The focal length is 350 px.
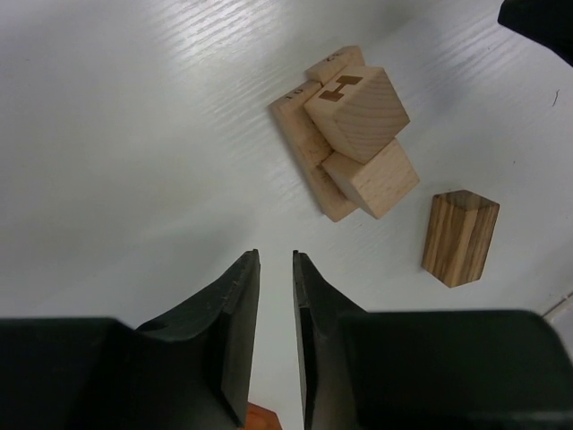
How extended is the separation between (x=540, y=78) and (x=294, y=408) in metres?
0.301

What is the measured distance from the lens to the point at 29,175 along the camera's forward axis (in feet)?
0.490

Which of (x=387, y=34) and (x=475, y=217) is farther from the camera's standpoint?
(x=475, y=217)

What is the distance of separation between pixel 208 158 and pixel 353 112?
0.074 metres

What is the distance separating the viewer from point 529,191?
0.278 m

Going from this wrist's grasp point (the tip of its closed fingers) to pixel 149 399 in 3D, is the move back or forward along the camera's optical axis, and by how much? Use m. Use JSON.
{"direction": "back", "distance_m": 0.096}

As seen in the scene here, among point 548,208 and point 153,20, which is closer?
point 153,20

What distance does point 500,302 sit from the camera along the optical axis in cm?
32.7

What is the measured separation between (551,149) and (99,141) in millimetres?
309

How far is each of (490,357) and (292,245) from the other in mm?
185

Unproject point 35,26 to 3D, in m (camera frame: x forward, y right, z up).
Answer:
(0.131, -0.096, 0.071)

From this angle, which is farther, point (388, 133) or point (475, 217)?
point (475, 217)

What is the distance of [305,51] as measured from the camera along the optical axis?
6.76 inches

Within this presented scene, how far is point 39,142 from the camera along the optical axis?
0.146 m

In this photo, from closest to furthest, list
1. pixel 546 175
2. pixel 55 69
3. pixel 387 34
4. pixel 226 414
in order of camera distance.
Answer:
pixel 226 414 → pixel 55 69 → pixel 387 34 → pixel 546 175

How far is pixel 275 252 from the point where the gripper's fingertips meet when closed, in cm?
6.3

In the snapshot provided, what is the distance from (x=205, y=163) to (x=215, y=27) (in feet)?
0.202

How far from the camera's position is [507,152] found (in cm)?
25.2

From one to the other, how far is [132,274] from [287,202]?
3.62 inches

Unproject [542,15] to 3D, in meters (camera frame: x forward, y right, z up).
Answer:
(0.148, 0.108, 0.085)

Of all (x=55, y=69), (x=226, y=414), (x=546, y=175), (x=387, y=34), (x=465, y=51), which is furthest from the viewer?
(x=546, y=175)

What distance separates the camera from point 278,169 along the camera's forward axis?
0.628ft

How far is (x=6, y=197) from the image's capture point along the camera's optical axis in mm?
149

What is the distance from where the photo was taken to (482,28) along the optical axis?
0.666ft

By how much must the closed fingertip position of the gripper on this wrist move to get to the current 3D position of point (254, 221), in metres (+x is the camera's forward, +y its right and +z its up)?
(0.049, -0.013, 0.015)

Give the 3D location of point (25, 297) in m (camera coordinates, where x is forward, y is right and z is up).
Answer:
(0.169, -0.128, -0.040)

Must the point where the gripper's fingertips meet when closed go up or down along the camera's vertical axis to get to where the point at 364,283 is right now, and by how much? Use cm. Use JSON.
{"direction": "down", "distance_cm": 3.0}
